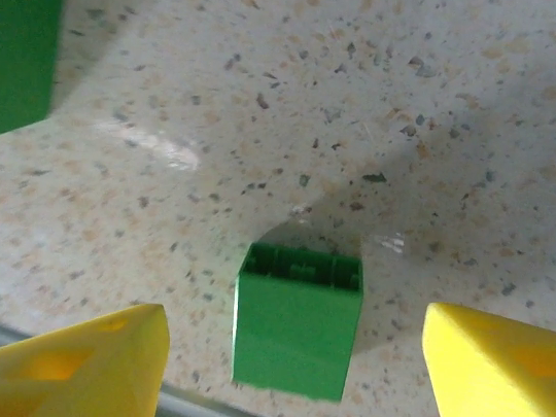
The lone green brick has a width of 3.1cm.
